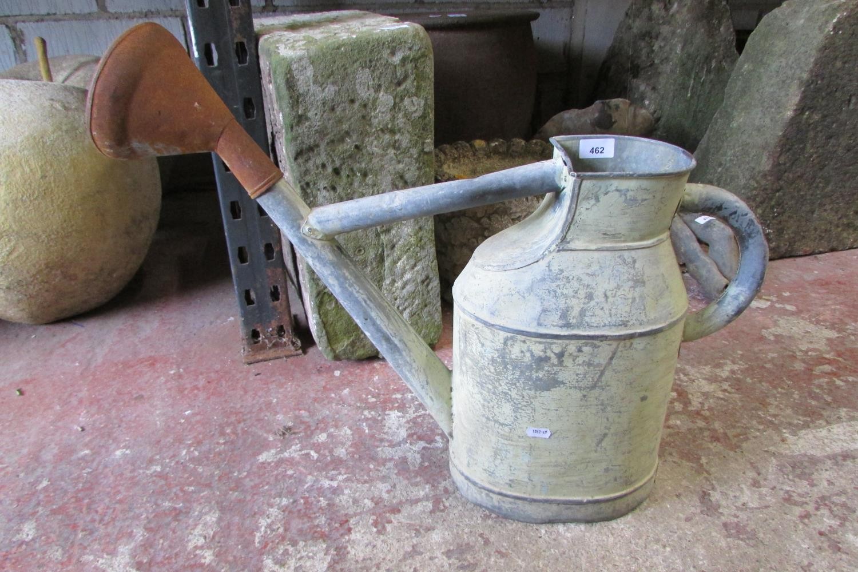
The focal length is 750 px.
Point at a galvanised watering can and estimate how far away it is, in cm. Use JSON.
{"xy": [515, 296], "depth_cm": 65.4}
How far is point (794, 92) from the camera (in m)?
1.184
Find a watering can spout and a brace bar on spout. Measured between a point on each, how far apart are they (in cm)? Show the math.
Watering can spout: pixel (200, 123), depth: about 61.8 cm
Brace bar on spout: pixel (430, 201), depth: about 65.0 cm
Gap in the image plane: about 20.0 cm
Depth gap = 65.0 - 61.8 = 3.2 cm
Total distance = sqrt(gap in the image plane^2 + depth gap^2) = sqrt(20.0^2 + 3.2^2) = 20.3 cm
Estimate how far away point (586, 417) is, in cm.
68.4
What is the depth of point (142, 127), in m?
0.590
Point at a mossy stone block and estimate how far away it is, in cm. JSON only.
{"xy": [355, 150], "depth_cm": 90.7}
